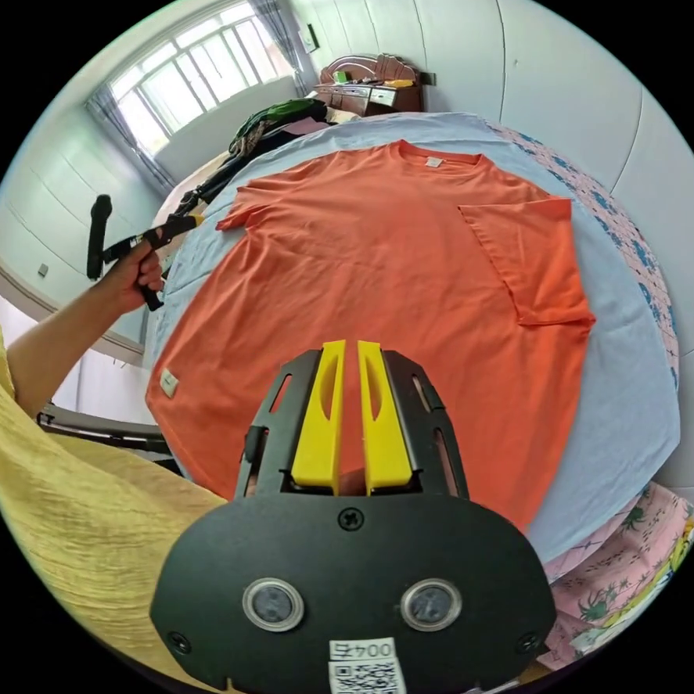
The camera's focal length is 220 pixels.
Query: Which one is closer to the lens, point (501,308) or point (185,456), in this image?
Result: point (501,308)
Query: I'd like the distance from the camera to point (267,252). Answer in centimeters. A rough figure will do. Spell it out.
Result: thirty centimetres
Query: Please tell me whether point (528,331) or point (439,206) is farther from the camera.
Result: point (439,206)
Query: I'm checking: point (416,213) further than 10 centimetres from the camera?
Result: yes
